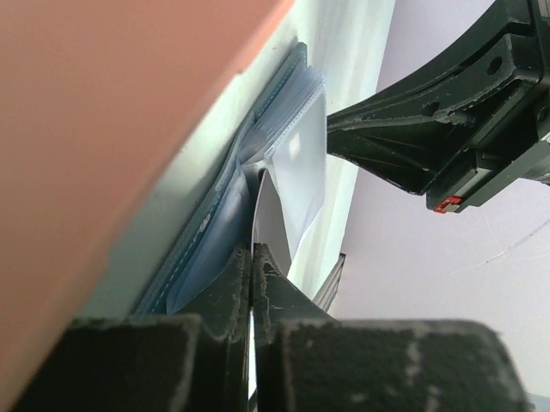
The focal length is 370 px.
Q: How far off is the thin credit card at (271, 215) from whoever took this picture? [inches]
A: 6
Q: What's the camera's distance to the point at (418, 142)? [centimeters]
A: 21
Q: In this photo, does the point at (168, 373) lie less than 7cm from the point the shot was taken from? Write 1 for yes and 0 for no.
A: 1
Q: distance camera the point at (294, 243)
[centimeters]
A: 21
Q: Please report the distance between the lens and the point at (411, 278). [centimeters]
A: 67
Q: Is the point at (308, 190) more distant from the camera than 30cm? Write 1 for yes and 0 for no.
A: 0
